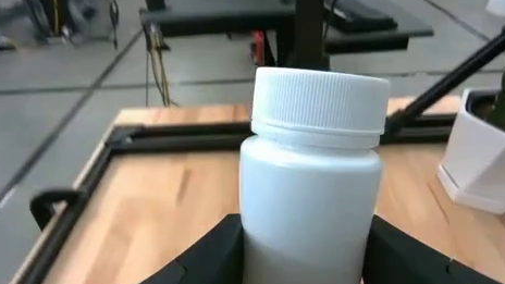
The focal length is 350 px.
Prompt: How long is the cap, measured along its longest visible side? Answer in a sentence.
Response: The longest visible dimension of the cap is 31mm.

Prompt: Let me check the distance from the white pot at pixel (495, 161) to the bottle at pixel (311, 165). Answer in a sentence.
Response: The distance from the white pot at pixel (495, 161) to the bottle at pixel (311, 165) is 464mm.

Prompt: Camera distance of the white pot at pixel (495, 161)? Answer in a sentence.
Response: From where the picture was taken, the white pot at pixel (495, 161) is about 448mm away.

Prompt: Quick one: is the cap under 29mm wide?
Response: Yes.

